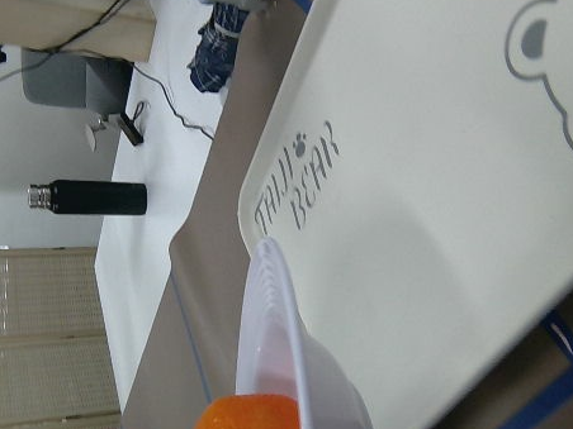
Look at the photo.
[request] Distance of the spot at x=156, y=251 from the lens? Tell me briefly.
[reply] 115 centimeters or so.
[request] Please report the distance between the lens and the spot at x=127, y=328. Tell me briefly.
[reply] 135 centimeters, roughly.
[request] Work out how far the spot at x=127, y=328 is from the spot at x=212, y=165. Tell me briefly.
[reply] approx 85 centimeters
